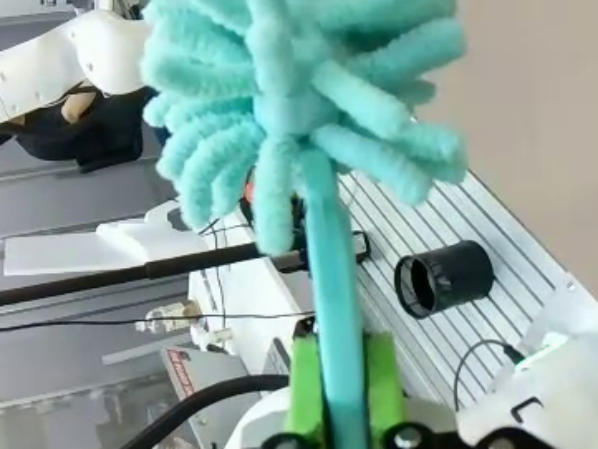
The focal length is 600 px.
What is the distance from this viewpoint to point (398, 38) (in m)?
0.12

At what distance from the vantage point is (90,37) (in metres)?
0.83

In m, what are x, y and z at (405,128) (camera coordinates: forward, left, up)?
(0.111, -0.020, 0.018)

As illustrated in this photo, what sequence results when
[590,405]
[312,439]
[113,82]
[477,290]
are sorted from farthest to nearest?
[113,82] → [477,290] → [590,405] → [312,439]

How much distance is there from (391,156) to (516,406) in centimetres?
42.3

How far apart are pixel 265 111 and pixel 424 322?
685 mm

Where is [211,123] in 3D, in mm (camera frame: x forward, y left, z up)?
(126, 19, 21)

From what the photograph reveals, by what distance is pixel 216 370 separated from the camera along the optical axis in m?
1.16

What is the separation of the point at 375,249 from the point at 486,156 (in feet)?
1.12

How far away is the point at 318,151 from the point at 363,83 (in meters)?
0.02

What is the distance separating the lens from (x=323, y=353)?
12.4 centimetres

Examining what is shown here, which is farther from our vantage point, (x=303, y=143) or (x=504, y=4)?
(x=504, y=4)

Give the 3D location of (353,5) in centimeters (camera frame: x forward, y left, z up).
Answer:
(11.1, -1.0, 4.2)

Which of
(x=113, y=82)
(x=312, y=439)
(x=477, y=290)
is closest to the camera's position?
(x=312, y=439)

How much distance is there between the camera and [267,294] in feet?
3.57

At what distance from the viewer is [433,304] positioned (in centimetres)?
63.7

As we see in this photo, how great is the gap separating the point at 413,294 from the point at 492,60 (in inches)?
10.47

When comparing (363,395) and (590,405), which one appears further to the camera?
(590,405)

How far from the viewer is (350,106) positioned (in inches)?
4.42

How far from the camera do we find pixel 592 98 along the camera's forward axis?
0.41 m

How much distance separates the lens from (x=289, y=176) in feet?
0.39

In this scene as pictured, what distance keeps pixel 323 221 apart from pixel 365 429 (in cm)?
4.4

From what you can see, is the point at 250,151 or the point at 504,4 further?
the point at 504,4
